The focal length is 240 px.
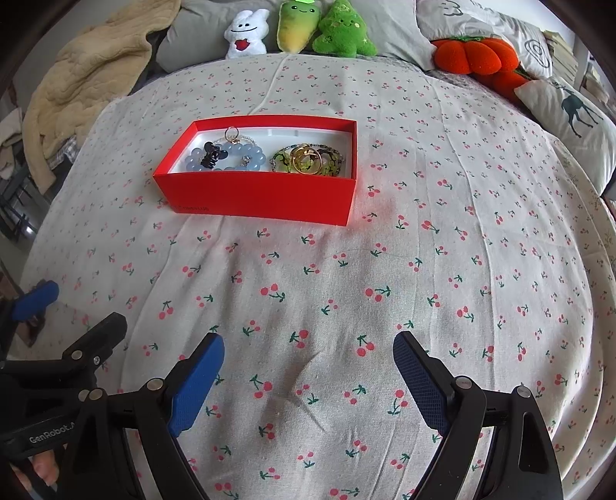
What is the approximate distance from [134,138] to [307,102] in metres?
0.32

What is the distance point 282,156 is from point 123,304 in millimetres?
198

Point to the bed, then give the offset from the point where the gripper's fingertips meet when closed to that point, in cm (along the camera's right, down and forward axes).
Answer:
(385, 269), offset (5.9, -3.7, 5.1)

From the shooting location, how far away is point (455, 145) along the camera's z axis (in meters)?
0.27

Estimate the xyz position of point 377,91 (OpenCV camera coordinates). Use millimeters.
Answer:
(114, -301, 302)

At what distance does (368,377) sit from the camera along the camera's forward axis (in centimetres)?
13.9

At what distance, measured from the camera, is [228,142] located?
212mm

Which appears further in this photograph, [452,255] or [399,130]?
[399,130]

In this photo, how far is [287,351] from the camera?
0.504ft

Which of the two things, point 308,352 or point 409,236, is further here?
point 409,236

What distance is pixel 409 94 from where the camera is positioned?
29.8 cm

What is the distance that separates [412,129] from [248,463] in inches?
16.32

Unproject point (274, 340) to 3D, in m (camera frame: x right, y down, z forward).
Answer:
(-0.024, 0.049, 0.158)

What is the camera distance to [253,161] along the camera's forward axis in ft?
0.62

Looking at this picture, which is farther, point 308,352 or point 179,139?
point 179,139

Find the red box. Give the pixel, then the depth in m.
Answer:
(261, 192), 0.180 m

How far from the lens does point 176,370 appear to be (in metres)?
0.08

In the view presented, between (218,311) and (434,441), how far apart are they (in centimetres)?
18.5

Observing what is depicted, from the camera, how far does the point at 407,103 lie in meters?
0.30
